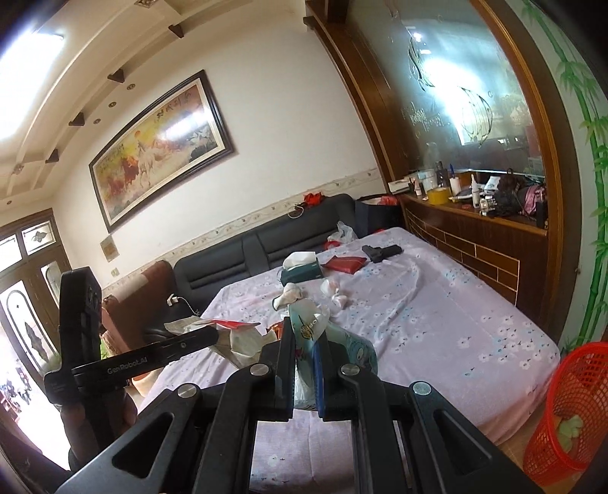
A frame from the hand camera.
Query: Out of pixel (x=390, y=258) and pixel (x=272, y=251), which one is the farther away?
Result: pixel (x=272, y=251)
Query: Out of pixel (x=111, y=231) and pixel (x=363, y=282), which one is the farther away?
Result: pixel (x=111, y=231)
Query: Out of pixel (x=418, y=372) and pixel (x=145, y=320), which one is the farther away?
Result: pixel (x=145, y=320)
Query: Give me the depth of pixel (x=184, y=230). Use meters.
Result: 2.18 metres
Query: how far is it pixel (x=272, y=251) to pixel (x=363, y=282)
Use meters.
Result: 1.30 metres
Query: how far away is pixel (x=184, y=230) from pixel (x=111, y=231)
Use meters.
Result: 1.19 metres
